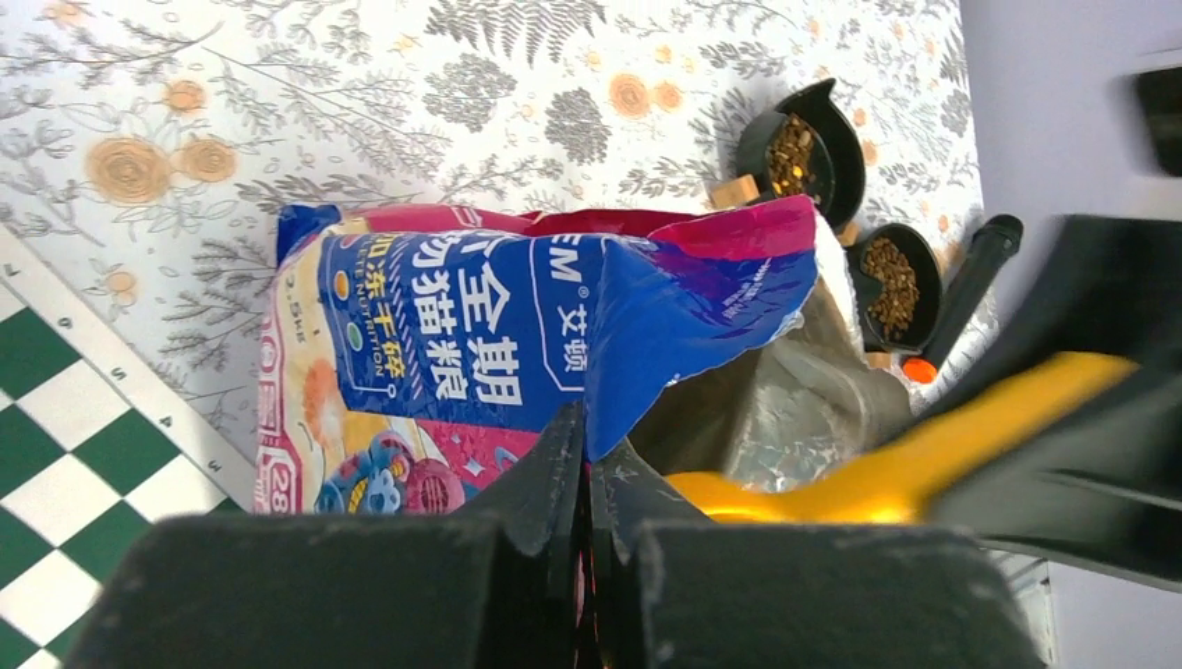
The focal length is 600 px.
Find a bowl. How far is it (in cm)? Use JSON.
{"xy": [905, 237], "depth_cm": 60.5}
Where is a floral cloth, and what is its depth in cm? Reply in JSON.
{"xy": [198, 112], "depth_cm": 36.5}
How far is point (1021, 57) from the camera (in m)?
0.709
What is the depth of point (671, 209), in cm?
52.4
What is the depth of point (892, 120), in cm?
66.7
